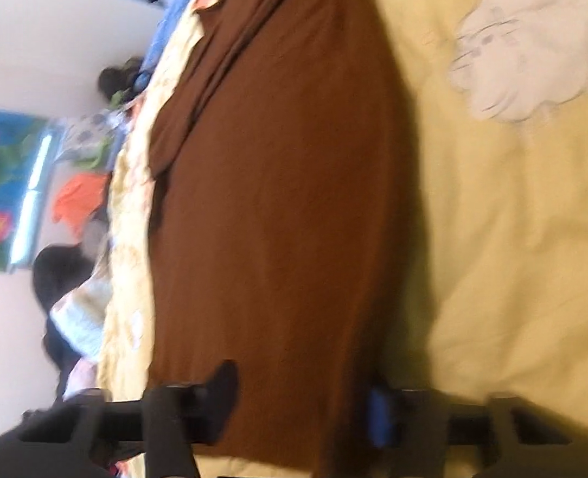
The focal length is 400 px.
[request] Which is nearer to us in this shot, the surface at (139, 316) or the surface at (182, 26)?
[reply] The surface at (139, 316)
[request] Tell me the distance between the surface at (43, 324) and the surface at (182, 26). Use metres.
[reply] Roughly 2.01 m
[request] the depth at the surface at (2, 43)? Use metres.
[reply] Roughly 2.29 m
[request] What's the as-the-crow-flies distance from the surface at (2, 43) to the surface at (1, 52)? Use metres.
[reply] Roughly 0.09 m
